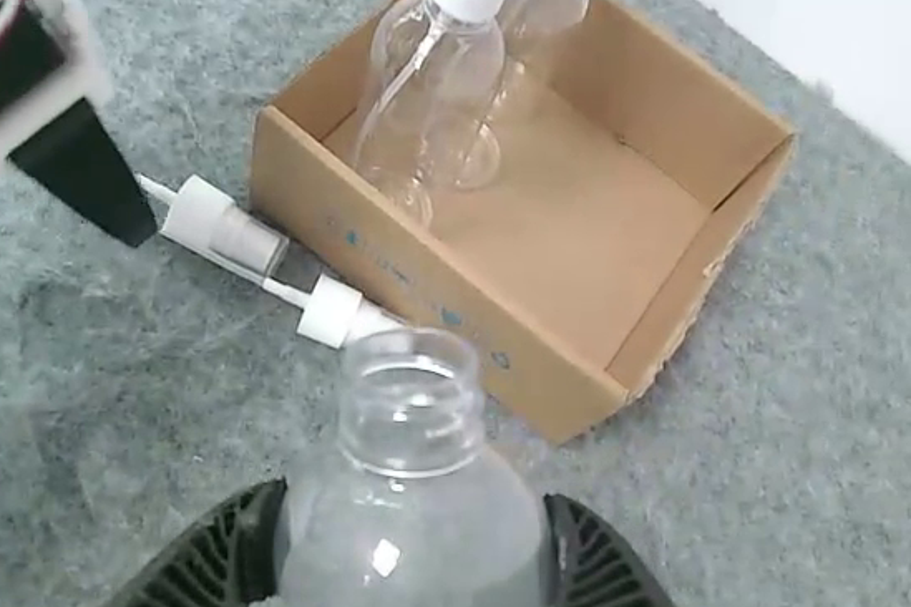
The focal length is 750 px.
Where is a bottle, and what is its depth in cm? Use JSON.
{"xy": [415, 554], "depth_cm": 11.7}
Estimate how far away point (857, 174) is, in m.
0.40
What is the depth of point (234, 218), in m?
0.27
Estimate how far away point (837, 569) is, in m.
0.29
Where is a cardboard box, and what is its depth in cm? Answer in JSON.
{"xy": [576, 269], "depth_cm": 32.5}
